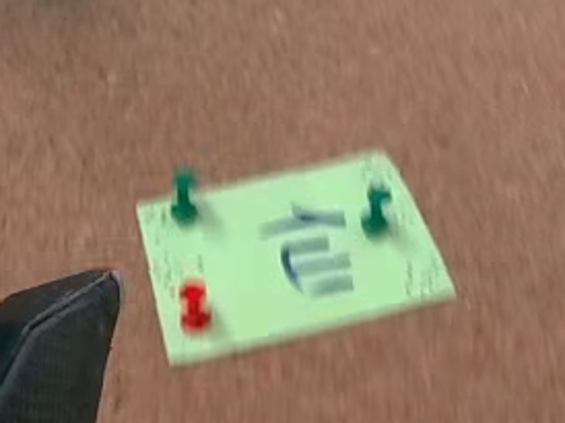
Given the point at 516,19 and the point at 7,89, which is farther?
the point at 516,19

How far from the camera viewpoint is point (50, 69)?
259 millimetres

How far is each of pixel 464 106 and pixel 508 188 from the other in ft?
0.110

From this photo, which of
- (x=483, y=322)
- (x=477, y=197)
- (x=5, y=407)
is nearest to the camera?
(x=5, y=407)

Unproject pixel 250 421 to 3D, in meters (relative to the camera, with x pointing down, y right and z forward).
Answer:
(0.050, -0.007, 0.192)

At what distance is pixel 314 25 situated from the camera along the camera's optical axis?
10.77 inches

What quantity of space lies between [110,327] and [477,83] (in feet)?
0.615

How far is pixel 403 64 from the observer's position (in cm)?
26.4

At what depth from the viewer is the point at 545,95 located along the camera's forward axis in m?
0.256

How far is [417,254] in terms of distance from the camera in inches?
8.65

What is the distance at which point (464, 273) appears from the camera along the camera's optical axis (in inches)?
8.56

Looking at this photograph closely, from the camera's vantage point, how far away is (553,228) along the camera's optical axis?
22.6 centimetres

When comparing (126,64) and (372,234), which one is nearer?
(372,234)

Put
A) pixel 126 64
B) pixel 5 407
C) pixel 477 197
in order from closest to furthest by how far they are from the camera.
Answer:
pixel 5 407 < pixel 477 197 < pixel 126 64

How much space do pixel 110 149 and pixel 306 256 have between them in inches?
2.66

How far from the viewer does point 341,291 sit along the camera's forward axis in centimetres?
21.3

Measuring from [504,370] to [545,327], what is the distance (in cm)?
1.8

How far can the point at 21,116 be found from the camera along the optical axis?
0.811ft

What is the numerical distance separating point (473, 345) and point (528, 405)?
20 millimetres

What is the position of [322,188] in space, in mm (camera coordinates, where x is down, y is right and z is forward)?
(-6, 12, 233)

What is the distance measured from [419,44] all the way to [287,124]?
0.057m

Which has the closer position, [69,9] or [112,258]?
[112,258]

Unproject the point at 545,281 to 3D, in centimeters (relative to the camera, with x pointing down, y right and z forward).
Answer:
(1.9, 7.1, 21.6)
